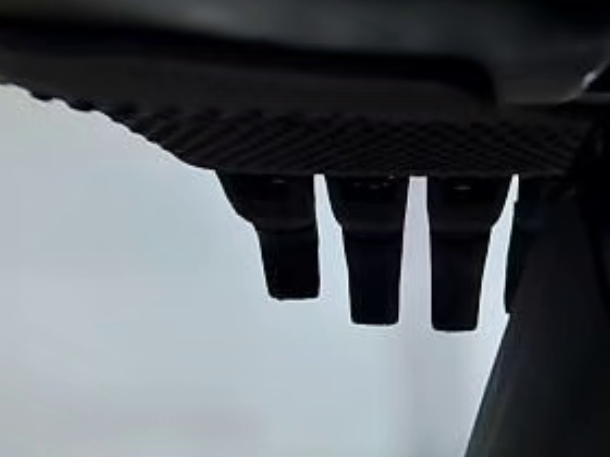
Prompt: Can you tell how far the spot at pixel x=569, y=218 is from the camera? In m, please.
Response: 0.056 metres

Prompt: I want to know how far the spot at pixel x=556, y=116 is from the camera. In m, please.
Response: 0.062 metres

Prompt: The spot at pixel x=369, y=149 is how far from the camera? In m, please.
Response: 0.078 metres

